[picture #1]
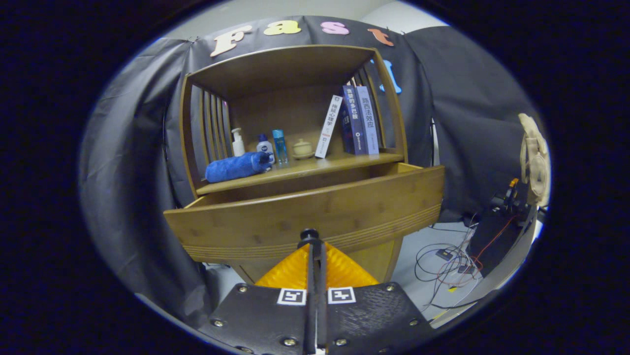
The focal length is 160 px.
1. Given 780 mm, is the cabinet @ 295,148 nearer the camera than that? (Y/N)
Y
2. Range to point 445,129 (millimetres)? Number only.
792
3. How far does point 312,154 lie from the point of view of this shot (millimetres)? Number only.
584
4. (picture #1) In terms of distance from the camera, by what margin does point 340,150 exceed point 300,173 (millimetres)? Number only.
339
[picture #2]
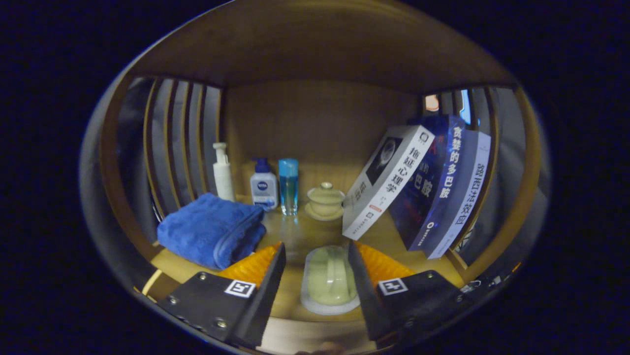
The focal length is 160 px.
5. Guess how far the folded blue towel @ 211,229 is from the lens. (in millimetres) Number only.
190
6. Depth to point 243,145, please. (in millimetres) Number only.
385
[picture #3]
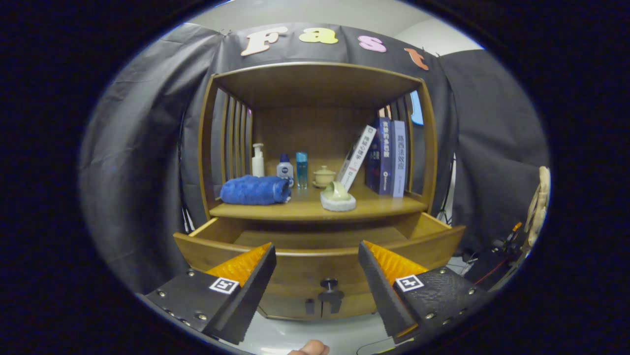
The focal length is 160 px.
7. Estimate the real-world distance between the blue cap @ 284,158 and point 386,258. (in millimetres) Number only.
534
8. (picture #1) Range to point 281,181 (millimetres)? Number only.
364
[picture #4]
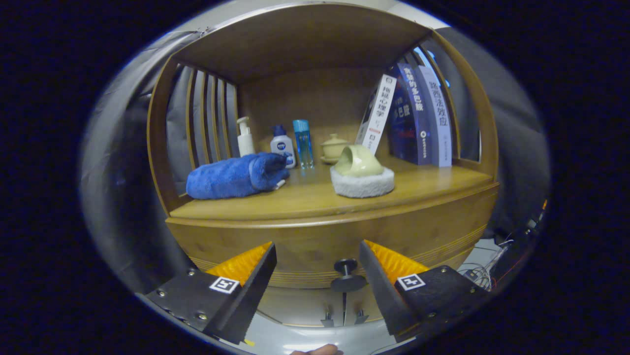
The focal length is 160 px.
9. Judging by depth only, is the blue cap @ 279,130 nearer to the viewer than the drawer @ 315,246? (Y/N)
N
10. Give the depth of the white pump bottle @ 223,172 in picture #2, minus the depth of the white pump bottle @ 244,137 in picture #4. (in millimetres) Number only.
-72
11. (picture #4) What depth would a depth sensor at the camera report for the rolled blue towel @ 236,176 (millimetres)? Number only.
209
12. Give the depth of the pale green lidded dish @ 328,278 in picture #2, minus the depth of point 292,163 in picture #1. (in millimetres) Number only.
-388
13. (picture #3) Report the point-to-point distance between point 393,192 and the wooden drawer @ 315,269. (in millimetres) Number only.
344
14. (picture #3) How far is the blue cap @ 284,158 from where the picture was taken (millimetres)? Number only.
577
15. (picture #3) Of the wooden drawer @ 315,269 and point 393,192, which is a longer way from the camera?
point 393,192
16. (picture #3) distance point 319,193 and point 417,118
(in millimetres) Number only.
744
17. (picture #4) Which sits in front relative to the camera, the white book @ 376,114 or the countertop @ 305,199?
countertop
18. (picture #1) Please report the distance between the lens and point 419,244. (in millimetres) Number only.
798
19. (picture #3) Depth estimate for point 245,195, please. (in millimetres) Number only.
356
